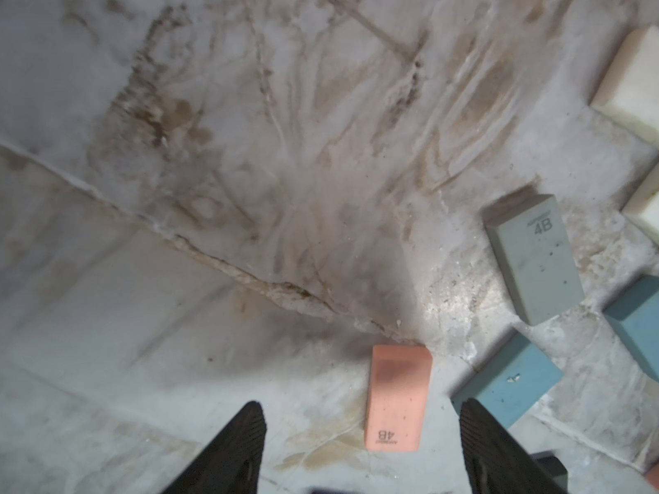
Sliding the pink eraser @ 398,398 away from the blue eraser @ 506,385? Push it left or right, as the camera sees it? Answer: Left.
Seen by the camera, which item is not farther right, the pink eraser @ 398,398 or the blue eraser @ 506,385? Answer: The pink eraser.
